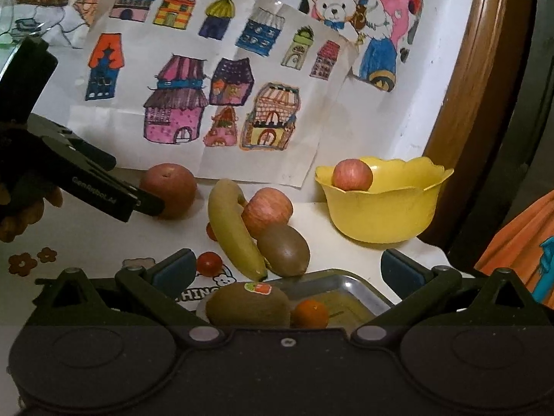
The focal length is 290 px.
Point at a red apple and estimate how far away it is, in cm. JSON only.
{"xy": [169, 188], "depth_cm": 29.9}
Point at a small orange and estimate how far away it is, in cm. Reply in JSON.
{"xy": [310, 313], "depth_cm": 23.0}
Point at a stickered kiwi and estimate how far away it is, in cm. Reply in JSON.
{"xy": [247, 305], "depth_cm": 19.6}
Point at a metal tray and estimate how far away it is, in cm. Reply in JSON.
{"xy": [356, 288], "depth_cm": 30.9}
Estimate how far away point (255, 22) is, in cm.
31.5
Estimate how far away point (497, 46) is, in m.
0.396
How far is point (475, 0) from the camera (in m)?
0.406
